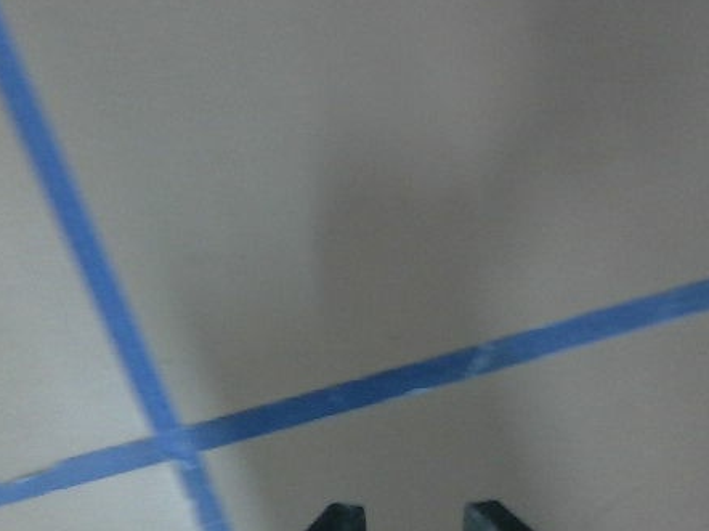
Input: From this vantage point, how far off is the surface at <700, 108>, in cm? Tell me briefly.
Output: About 22.0 cm from the camera.
Input: Please give distance of the surface at <206, 449> from the surface at <268, 361>. In cm, please. Tell me briefly.
Output: Just about 3.8 cm.
Input: Please report the distance between the lens and the surface at <206, 449>. In cm, please. Tell me briefly.
Output: It's 24.7 cm away.
Input: How far into the scene is the surface at <268, 361>, counting from the camera, in cm? Tell me briefly.
Output: 23.9 cm or so.
Input: How far does the surface at <462, 276> lie from the point of view of this shot, in cm? Tell me briefly.
Output: Somewhere near 23.3 cm.
Input: Quick one: depth of the surface at <422, 299>, in cm? Tell me briefly.
Output: Maybe 23.4 cm.
